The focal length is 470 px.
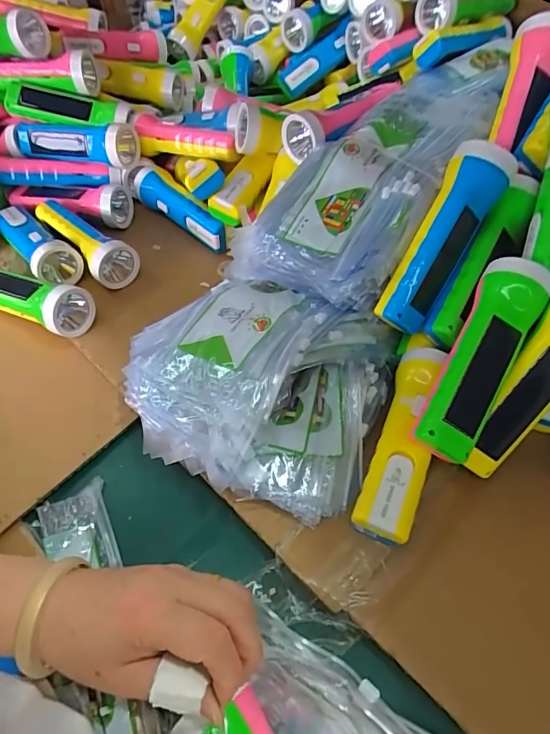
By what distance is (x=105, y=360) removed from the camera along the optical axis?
0.546 m

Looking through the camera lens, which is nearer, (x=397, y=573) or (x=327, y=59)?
(x=397, y=573)

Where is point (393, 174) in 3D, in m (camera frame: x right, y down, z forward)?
(0.112, -0.181, 0.439)

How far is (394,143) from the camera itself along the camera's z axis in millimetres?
458

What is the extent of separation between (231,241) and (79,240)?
0.634ft

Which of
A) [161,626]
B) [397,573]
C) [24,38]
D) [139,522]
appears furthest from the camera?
[24,38]

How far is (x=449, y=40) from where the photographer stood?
0.585 meters

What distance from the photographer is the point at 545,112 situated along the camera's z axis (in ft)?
1.290

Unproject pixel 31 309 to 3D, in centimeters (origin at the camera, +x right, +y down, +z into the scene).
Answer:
(-26.4, -6.3, 50.5)

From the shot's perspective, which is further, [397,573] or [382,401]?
[382,401]

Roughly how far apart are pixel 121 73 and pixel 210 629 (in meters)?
0.780

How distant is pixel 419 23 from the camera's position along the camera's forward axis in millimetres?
588

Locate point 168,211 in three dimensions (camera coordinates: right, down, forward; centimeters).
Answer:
(-14.0, -20.4, 61.0)

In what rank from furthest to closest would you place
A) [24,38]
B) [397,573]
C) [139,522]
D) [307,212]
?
[24,38], [307,212], [139,522], [397,573]

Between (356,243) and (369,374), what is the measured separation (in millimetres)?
116

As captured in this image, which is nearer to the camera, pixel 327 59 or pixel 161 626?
pixel 161 626

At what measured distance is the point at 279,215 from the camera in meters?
0.453

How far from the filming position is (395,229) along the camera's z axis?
405mm

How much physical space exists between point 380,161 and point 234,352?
237 millimetres

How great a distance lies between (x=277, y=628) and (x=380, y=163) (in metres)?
0.406

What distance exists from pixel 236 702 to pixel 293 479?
14.7 centimetres

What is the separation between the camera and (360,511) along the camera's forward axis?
34.2 cm

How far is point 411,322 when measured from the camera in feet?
1.314
